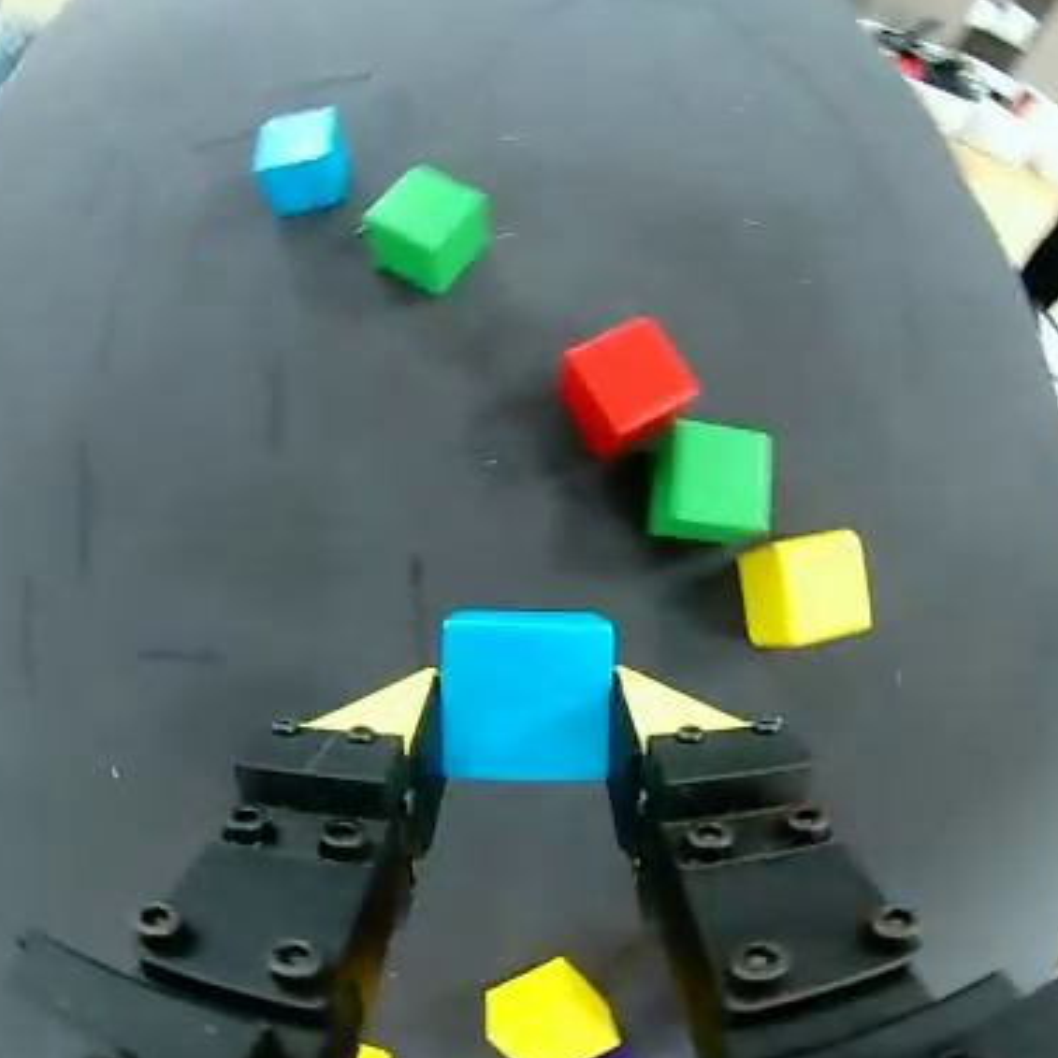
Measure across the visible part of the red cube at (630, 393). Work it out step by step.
Real span ≈ 3.4 cm
Opposite edges: (595, 336), (653, 432)
Span in the image = √((653 - 595)² + (432 - 336)²) = 112 px
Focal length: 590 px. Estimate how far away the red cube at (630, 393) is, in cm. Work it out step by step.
Depth = focal length · real span / span in the image = 590 · 3.4 / 112 = 17.9 cm
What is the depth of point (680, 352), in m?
0.21
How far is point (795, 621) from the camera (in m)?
0.16
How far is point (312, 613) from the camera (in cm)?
17.8
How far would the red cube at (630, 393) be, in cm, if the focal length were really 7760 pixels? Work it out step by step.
Depth = focal length · real span / span in the image = 7760 · 3.4 / 112 = 235.6 cm
